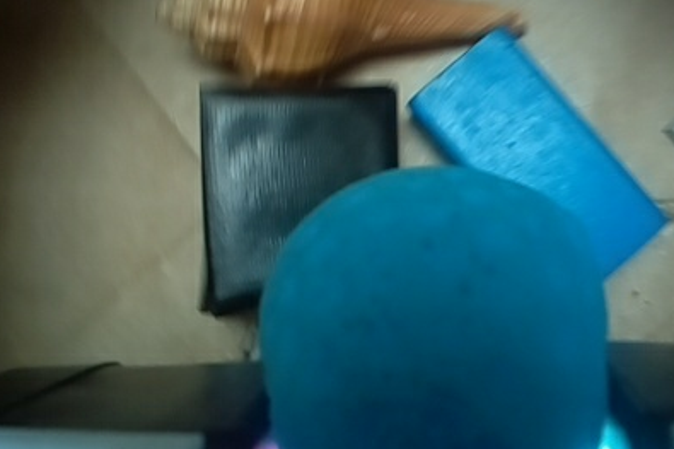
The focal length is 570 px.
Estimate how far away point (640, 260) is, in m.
0.142
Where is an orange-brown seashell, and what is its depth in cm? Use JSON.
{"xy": [316, 9], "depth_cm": 12.0}
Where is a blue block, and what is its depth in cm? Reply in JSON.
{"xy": [492, 111], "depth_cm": 13.2}
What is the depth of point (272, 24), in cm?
11.9
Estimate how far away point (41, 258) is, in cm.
14.2
